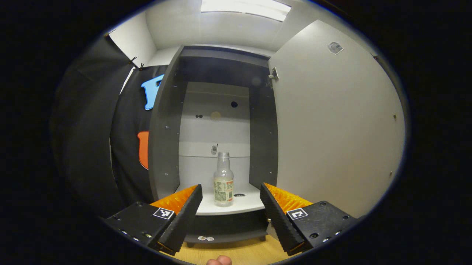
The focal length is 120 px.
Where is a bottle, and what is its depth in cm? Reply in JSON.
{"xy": [223, 182], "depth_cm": 30.0}
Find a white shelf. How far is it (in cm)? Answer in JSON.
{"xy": [243, 204], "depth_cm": 30.9}
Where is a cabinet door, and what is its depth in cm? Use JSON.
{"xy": [332, 140], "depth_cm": 16.1}
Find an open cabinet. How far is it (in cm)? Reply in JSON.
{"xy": [166, 140], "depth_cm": 31.0}
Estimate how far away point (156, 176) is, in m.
0.219
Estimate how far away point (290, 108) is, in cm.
28.4
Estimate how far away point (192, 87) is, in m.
0.552
